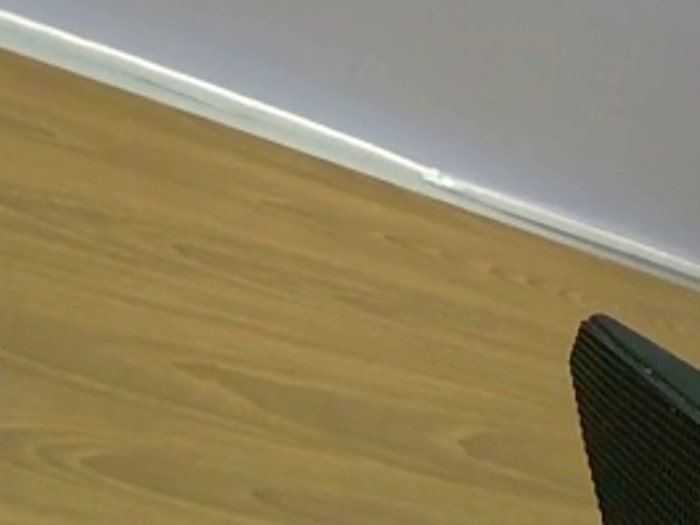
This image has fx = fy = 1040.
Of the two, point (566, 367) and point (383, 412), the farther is point (566, 367).
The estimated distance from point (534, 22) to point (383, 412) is 12.4 inches.
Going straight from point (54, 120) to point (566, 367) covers 15.9 inches.
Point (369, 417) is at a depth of 25.4 inches.
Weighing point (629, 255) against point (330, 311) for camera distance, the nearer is point (330, 311).
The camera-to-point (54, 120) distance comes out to 26.9 inches.
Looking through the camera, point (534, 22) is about 30.1 inches away.
